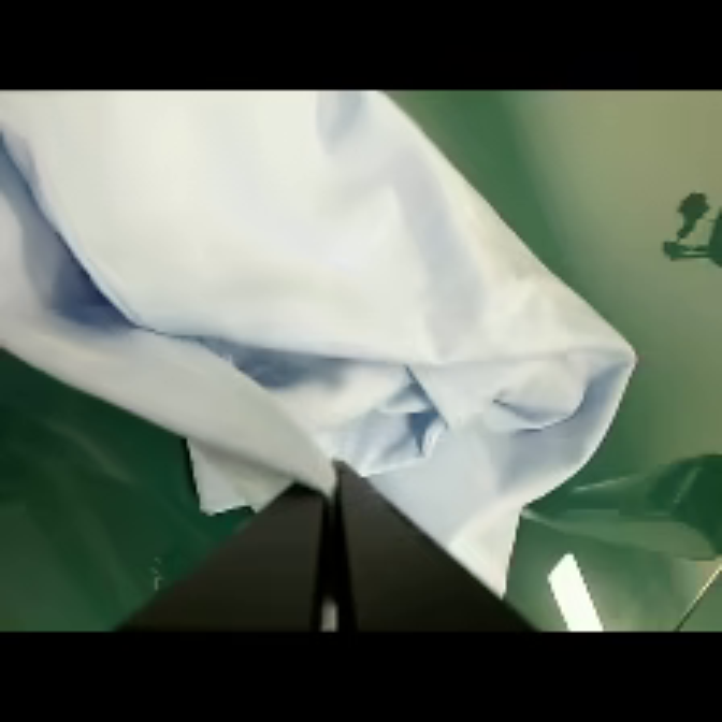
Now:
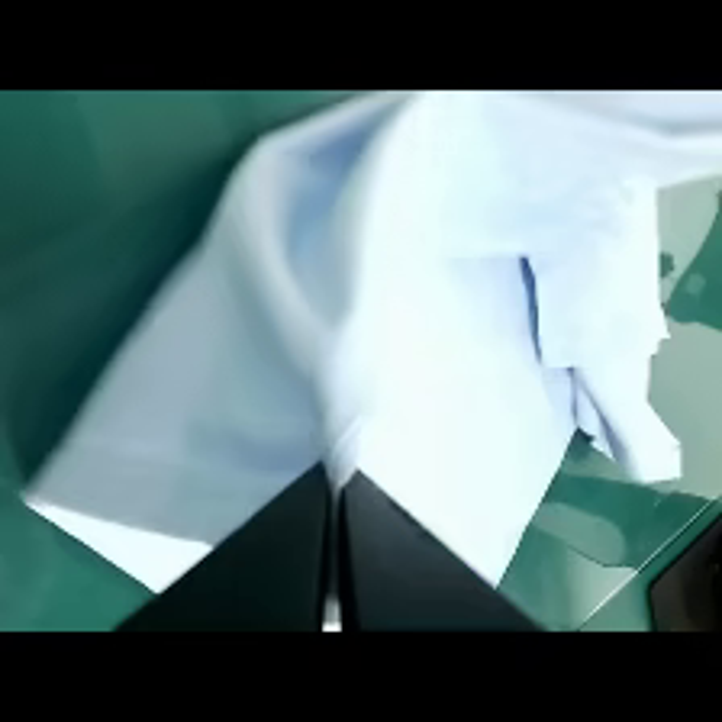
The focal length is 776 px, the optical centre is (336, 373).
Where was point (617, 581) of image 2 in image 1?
[702, 569]
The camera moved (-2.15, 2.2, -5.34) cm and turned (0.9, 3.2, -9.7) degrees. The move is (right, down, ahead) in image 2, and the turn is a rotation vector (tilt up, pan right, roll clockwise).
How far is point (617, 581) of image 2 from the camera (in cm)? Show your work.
Same point in image 1: (702, 569)
Lens distortion: small
Corrected for the turn = (702, 569) rotated by (-0.9, -3.2, 9.7) degrees = (614, 632)
Shift in y = 632 - 581 = 51 px
Pixels from centre = 632 - 373 = 259 px
Depth = (focal length * move down - pixels from centre * move ahead) / shift = (776 * 2.2 - 259 * (-5.34)) / 51 = (1707.2 - (-1383.06)) / 51 = 3090.26 / 51 = 60.6 cm
